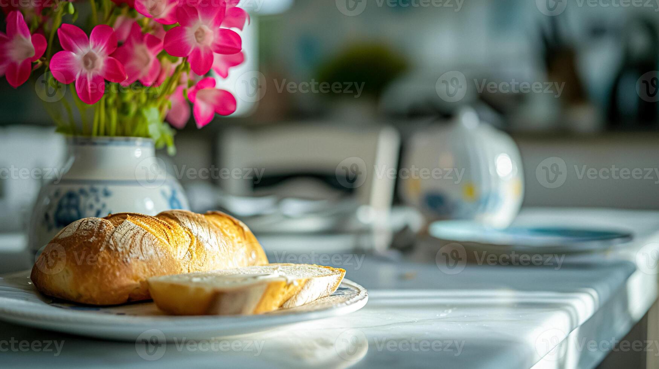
Q: Please compute the straight-line distance between the white teapot at (x=464, y=172) and the blue rim on plate at (x=531, y=236).
A: Around 156 millimeters.
Q: the white teapot how wide
A: Around 175 millimeters.
Q: What's the depth to the blue and white ceramic vase?
A: Around 843 millimeters.
Q: Depth of the white teapot from the viewer?
A: Around 1227 millimeters.
Q: How long is it, the blue rim on plate at (x=531, y=236)?
A: Around 246 millimeters.
